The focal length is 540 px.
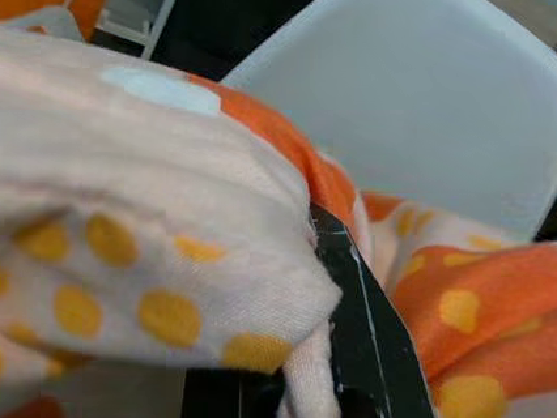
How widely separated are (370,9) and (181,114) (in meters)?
0.460

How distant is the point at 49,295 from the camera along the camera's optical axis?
0.063 metres

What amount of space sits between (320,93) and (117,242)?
489 millimetres

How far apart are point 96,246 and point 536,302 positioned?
7.2cm

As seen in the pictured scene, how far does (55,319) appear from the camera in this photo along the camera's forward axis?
0.063 metres

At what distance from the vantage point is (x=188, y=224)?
6.0 centimetres

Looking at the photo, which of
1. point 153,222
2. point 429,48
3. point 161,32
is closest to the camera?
point 153,222

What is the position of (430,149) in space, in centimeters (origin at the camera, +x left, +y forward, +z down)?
(-15.5, 54.9, -6.1)

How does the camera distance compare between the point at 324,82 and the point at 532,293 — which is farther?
the point at 324,82

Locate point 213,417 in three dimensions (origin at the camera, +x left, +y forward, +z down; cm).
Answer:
(0.7, 6.2, 2.4)

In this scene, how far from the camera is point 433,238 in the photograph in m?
0.125

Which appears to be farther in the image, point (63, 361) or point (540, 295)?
point (540, 295)

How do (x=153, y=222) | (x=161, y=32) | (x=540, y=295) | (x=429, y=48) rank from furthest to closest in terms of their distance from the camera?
(x=161, y=32) → (x=429, y=48) → (x=540, y=295) → (x=153, y=222)

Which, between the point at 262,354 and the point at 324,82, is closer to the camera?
the point at 262,354

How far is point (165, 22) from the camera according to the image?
3.934ft

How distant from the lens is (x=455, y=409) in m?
0.080

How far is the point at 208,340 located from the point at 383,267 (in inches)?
2.63

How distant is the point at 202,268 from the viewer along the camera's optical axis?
59 millimetres

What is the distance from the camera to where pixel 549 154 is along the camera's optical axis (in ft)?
1.732

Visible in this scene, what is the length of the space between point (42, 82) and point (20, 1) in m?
1.066

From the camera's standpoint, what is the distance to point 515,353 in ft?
0.277

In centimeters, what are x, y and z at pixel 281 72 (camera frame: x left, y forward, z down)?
(-0.3, 51.7, -13.4)
